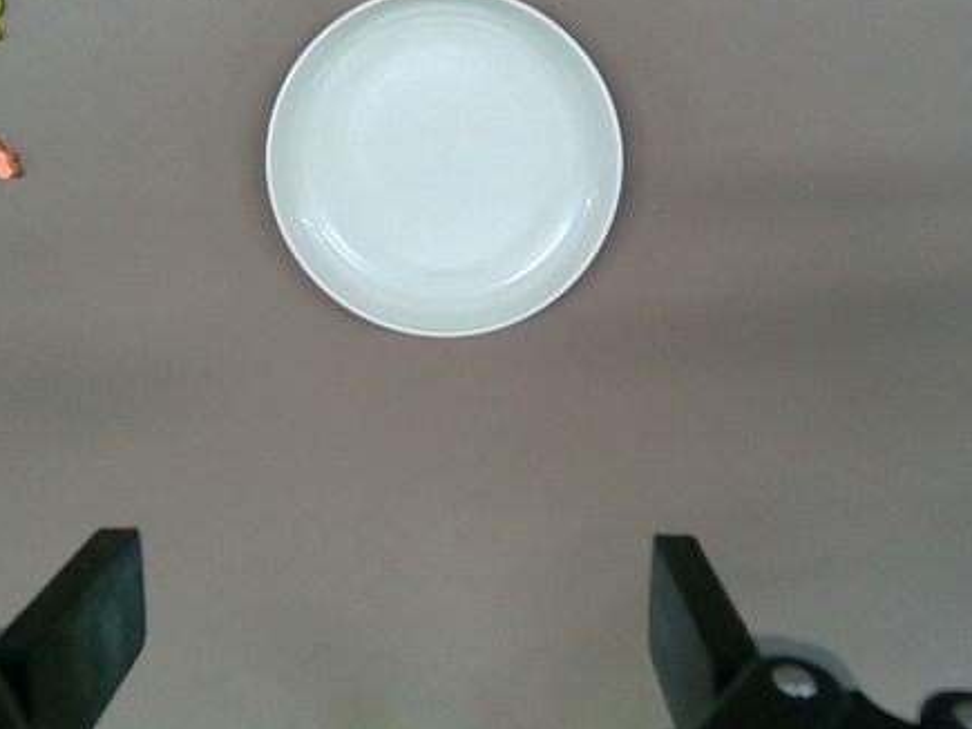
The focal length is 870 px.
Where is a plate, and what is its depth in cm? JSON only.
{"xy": [448, 157], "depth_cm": 50.0}
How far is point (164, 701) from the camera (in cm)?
60.6
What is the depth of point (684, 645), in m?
0.126
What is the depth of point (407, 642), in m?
0.591
